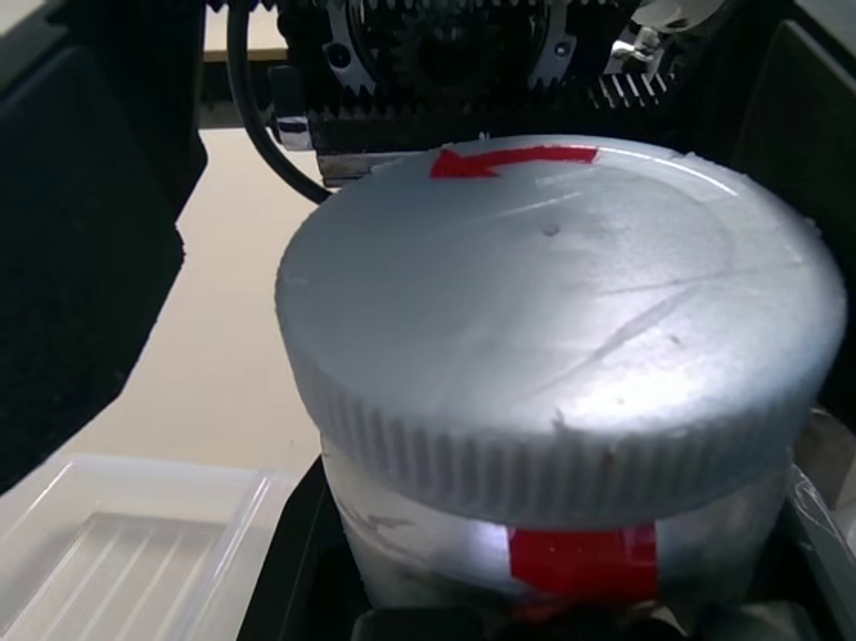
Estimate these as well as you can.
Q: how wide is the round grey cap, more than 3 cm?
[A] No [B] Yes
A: [B]
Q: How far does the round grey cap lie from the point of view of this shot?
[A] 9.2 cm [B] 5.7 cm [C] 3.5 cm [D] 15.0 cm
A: [B]
